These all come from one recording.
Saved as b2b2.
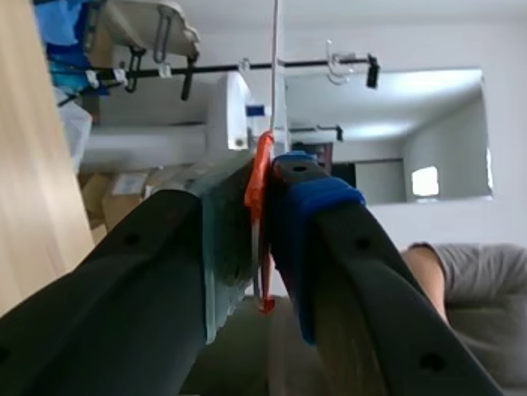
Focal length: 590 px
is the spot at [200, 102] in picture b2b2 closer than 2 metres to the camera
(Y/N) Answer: N
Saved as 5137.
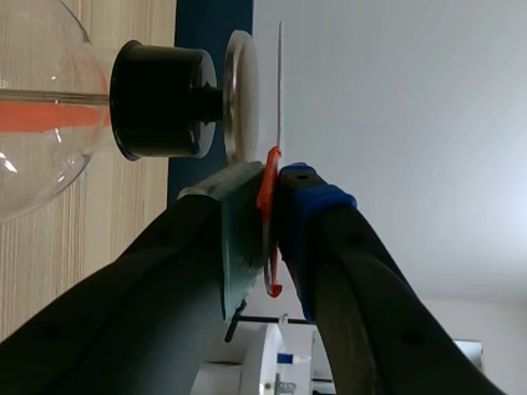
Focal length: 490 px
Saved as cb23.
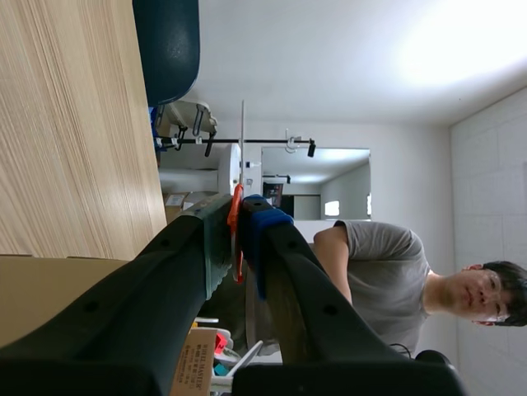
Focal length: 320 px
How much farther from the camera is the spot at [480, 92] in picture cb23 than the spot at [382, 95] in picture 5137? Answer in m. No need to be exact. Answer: 0.7 metres
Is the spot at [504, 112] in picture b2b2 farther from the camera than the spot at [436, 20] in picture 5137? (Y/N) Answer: Y
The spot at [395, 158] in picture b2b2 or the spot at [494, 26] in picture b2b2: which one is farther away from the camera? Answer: the spot at [395, 158] in picture b2b2
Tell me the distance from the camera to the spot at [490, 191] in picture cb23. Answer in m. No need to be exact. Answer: 2.2 metres
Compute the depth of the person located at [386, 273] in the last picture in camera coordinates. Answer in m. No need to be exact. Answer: 0.9 metres
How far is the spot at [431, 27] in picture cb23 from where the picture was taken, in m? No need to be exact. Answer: 1.4 metres
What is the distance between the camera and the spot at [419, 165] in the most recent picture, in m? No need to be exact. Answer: 2.6 metres
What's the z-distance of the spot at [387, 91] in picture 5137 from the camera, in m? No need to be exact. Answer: 1.3 metres
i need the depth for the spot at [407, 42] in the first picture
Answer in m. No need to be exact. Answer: 2.5 metres
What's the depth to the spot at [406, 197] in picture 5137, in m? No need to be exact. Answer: 1.7 metres
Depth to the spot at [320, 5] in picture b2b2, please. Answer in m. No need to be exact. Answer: 2.3 metres
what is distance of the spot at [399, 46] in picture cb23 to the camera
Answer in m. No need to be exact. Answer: 1.5 metres
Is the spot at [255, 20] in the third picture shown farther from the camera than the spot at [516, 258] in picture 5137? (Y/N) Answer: N
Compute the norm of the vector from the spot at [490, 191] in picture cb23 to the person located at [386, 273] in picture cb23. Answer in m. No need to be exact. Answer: 1.8 metres
